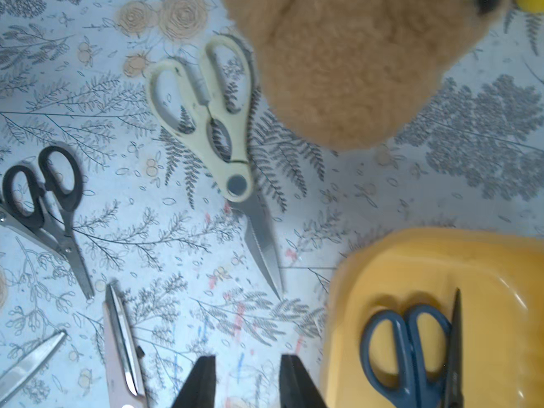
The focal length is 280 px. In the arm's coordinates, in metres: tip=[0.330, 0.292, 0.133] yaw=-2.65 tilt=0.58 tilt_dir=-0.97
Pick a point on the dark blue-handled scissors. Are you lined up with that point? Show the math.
Dark blue-handled scissors: at (405, 349)
Where the gripper would land: (259, 301)
Offset right in the picture ≈ 0.100 m
Offset up in the picture ≈ -0.025 m
Picture right, in the arm's axes = (cos(yaw), sin(yaw)) = (cos(-2.65), sin(-2.65)) = (-0.882, -0.472)
Picture up, in the arm's axes = (-sin(yaw), cos(yaw)) = (0.472, -0.882)
Move = offset right × picture right + offset up × picture up = 0.100 × (-0.882, -0.472) + (-0.025) × (0.472, -0.882) = (-0.100, -0.025) m
Goal = tip + move = (0.330, 0.292) + (-0.100, -0.025) = (0.230, 0.267) m
Distance to move = √((-0.100)² + (-0.025)²) = 0.103 m
Lined up (within 0.02 m)? 0.103 ≥ 0.02, so no
